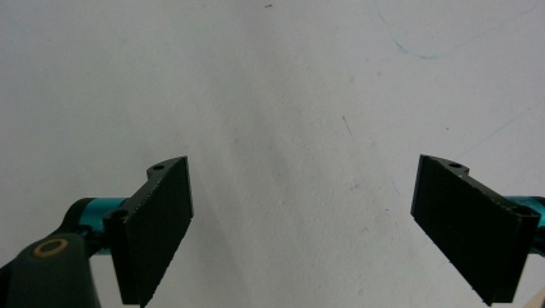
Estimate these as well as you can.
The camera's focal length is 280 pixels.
Answer this for the image: the point at 494,137 closer to the camera than the point at 300,289?
A) No
B) Yes
A) No
Answer this for the image: the point at 342,80 closer to the camera than the point at 89,78?
A) Yes
B) No
B) No
Answer this for the image: the point at 230,149 closer to the camera than the point at 441,46?
A) Yes
B) No
A) Yes
How far back from the lens is the point at 129,157?
A) 0.256 metres
B) 0.447 metres
C) 0.146 metres
C) 0.146 metres
